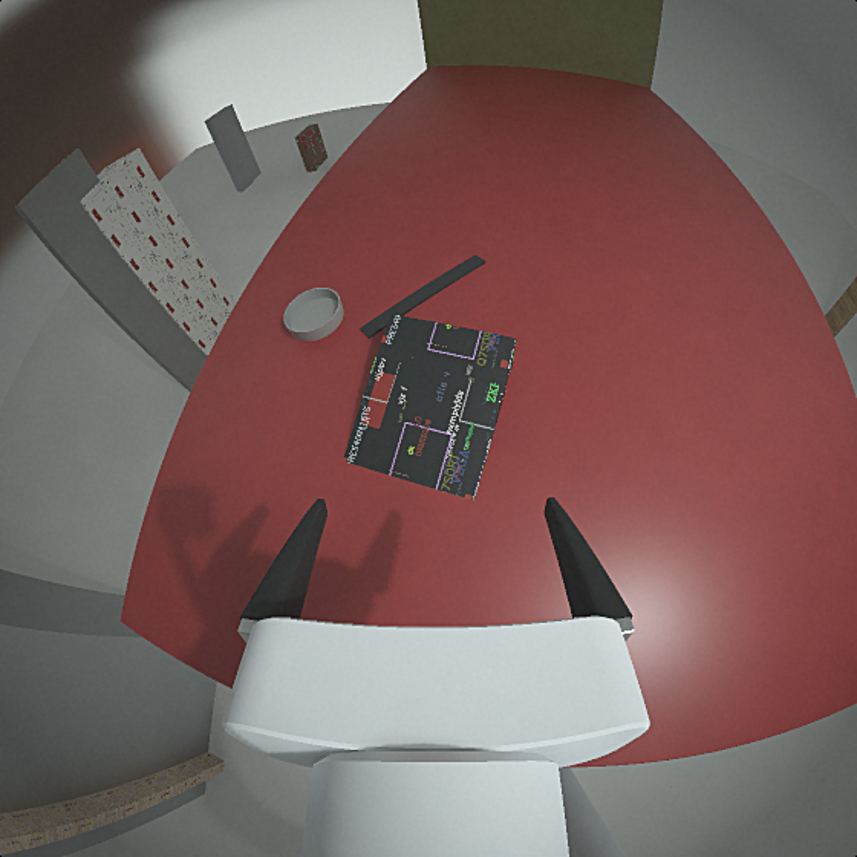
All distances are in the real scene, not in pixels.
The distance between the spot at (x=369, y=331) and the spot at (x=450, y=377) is 122 mm.
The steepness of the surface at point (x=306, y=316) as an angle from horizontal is 1 degree.
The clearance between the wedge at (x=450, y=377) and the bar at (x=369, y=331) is 22 mm.
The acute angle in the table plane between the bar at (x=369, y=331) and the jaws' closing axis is 40 degrees.
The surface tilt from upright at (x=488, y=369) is 75 degrees.
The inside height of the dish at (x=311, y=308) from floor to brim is 16 mm.
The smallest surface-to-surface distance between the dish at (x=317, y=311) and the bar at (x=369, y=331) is 29 mm.
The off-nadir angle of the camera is 26 degrees.
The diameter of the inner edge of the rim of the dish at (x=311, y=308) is 68 mm.
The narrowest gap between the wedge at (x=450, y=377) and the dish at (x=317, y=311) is 75 mm.
